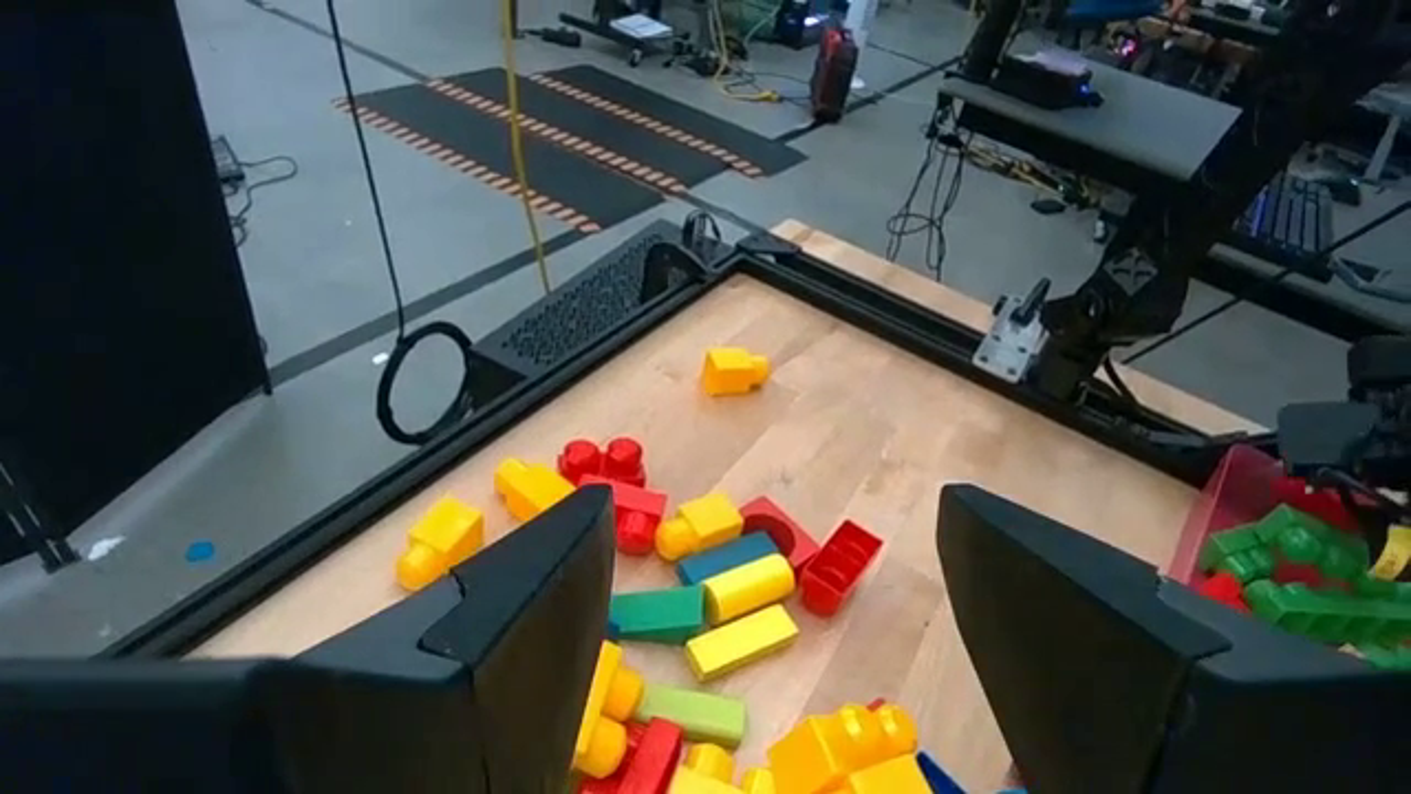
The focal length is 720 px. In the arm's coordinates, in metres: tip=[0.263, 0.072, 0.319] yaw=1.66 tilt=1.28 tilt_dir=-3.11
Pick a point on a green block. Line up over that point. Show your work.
Green block: at (708, 715)
Where the gripper would land: below the picture
Offset right in the picture ≈ 0.049 m
Offset up in the picture ≈ 0.143 m
Picture right, in the arm's axes = (cos(yaw), sin(yaw)) = (cos(1.66), sin(1.66)) = (-0.089, 0.996)
Picture up, in the arm's axes = (-sin(yaw), cos(yaw)) = (-0.996, -0.089)
Move = offset right * picture right + offset up * picture up = 0.049 * (-0.089, 0.996) + 0.143 * (-0.996, -0.089) = (-0.147, 0.036) m
New position = tip + move = (0.263, 0.072) + (-0.147, 0.036) = (0.116, 0.108) m
Length of the move = sqrt((-0.147)^2 + 0.036^2) = 0.151 m
Lined up before moving (within 0.02 m)? 0.151 >= 0.02, so no
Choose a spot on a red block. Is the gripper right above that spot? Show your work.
Red block: at (830, 576)
Where the gripper would land: below the picture
Offset right in the picture ≈ 0.128 m
Offset up in the picture ≈ 0.244 m
Picture right, in the arm's axes = (cos(yaw), sin(yaw)) = (cos(1.66), sin(1.66)) = (-0.089, 0.996)
Picture up, in the arm's axes = (-sin(yaw), cos(yaw)) = (-0.996, -0.089)
Move = offset right * picture right + offset up * picture up = 0.128 * (-0.089, 0.996) + 0.244 * (-0.996, -0.089) = (-0.254, 0.106) m
New position = tip + move = (0.263, 0.072) + (-0.254, 0.106) = (0.009, 0.178) m
Length of the move = sqrt((-0.254)^2 + 0.106^2) = 0.275 m
Lined up (within 0.02 m)? 0.275 >= 0.02, so no
